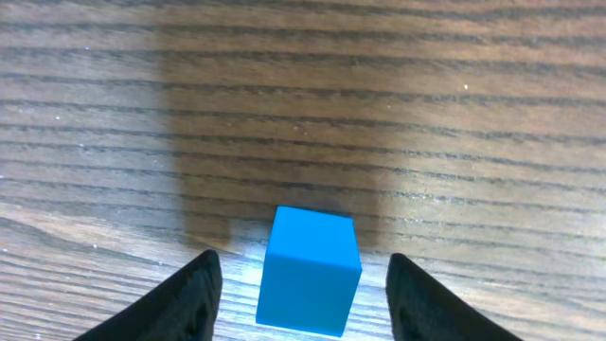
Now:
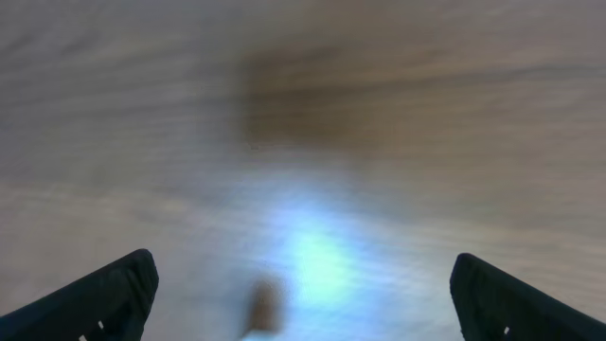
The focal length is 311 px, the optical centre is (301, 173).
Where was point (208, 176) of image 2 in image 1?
[160, 184]
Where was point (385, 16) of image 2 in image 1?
out of view
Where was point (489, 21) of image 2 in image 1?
out of view
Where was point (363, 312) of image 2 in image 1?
out of view
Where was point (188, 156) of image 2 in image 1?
[109, 136]
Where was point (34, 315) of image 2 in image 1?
on the gripper
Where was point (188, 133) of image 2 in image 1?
[103, 78]
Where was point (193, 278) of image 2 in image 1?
out of view
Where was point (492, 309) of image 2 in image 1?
on the gripper
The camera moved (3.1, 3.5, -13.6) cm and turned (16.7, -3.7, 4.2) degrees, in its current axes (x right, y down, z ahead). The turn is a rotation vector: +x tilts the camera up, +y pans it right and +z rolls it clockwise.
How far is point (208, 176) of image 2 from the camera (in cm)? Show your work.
Same point in image 1: (160, 184)
Lens distortion: small
Corrected for the turn = (160, 184) rotated by (-16.7, 3.7, -4.2) degrees = (181, 287)
Shift in y = 287 - 176 = 111 px
Pixels from centre = 287 - 173 = 114 px
Depth = (focal length * move down - pixels from centre * move ahead) / shift = (311 * 3.5 - 114 * (-13.6)) / 111 = (1088.5 - (-1550.4)) / 111 = 2638.9 / 111 = 23.8 cm
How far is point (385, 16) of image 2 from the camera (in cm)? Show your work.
Same point in image 1: out of view, so can't triangulate
Depth by eye ≈ 22.0 cm
